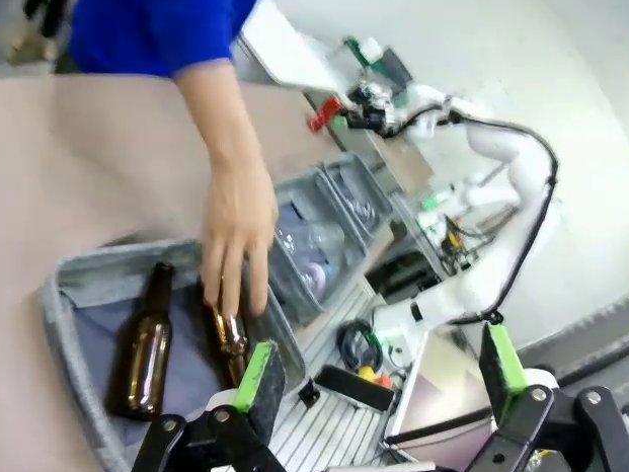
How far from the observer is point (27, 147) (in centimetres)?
36.8

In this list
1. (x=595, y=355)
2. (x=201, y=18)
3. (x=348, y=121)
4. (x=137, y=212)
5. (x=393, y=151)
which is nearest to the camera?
(x=201, y=18)

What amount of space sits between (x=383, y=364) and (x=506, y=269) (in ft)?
1.425

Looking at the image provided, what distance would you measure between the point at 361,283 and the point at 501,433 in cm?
110.1

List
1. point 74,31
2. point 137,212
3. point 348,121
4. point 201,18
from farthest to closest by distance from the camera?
point 348,121 > point 74,31 > point 137,212 > point 201,18

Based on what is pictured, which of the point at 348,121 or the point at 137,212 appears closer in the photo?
the point at 137,212

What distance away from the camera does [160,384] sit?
0.353 metres

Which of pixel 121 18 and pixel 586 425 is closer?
pixel 586 425

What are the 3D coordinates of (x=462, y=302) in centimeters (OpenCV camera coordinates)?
(38.2, 17.0, 88.6)

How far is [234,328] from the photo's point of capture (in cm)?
45.0

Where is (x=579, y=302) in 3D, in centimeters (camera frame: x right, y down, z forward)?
(261.9, 63.8, 291.7)

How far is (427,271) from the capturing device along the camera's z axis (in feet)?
7.370

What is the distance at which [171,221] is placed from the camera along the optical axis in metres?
0.523

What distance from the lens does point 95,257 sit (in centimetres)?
32.5

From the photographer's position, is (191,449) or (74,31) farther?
(74,31)

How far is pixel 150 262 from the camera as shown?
415 millimetres

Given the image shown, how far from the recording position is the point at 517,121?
2684 mm

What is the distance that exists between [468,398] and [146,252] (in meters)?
1.101

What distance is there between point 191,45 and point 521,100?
3046 mm

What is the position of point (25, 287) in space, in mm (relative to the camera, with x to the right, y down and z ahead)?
(-311, 53, 306)

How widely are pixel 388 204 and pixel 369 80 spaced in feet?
4.565

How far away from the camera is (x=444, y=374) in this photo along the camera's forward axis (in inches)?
41.86

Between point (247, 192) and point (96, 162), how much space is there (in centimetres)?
24.8
